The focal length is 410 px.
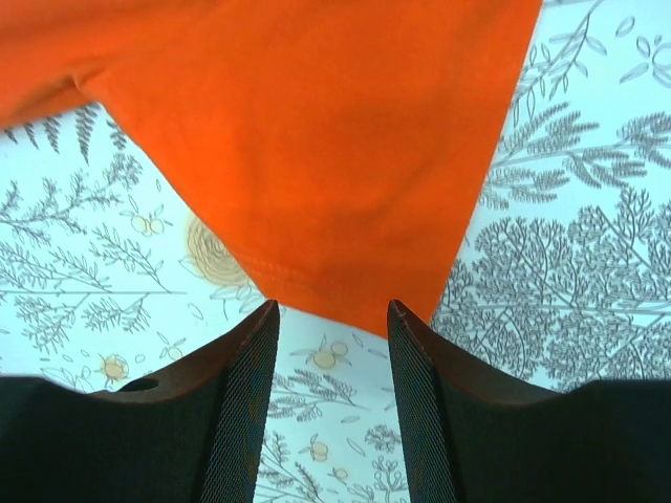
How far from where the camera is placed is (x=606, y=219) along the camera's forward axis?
16.3 centimetres

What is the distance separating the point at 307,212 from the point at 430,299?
0.226 ft

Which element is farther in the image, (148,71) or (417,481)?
(148,71)

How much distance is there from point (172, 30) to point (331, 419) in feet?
0.667

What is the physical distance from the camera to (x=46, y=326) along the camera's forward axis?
9.94 inches

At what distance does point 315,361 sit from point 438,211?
10.1 cm

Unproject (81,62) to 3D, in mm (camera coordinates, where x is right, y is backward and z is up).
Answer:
(-112, -179, 85)

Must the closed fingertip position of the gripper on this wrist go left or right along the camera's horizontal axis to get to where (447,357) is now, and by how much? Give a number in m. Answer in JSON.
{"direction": "right", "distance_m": 0.026}

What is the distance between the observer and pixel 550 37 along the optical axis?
0.486ft

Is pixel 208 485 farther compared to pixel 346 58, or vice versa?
pixel 346 58

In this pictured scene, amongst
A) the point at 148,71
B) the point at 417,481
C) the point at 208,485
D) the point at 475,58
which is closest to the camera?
the point at 208,485

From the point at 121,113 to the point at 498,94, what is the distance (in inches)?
6.21

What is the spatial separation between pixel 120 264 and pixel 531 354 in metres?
0.215

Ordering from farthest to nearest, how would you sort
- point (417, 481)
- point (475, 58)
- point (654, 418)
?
1. point (475, 58)
2. point (417, 481)
3. point (654, 418)

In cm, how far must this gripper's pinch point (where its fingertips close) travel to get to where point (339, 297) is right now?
4.9

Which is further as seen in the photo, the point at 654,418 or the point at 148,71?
the point at 148,71

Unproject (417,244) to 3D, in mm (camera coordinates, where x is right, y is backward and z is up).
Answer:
(36, -182, 5)

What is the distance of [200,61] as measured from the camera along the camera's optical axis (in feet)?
0.562

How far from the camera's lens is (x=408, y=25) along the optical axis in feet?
0.505

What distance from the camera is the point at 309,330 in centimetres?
21.1

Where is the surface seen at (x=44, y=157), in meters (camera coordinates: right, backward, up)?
(-0.153, -0.214, 0.052)

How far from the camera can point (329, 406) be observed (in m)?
0.223

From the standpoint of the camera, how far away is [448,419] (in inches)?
2.61

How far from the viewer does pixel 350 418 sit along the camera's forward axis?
0.223 metres

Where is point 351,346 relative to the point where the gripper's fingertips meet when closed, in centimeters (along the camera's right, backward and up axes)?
(0.9, -5.9, -2.6)

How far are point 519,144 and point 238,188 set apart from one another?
4.71 inches

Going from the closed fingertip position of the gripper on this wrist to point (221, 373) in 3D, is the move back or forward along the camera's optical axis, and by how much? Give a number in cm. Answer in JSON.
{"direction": "back", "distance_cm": 6.8}
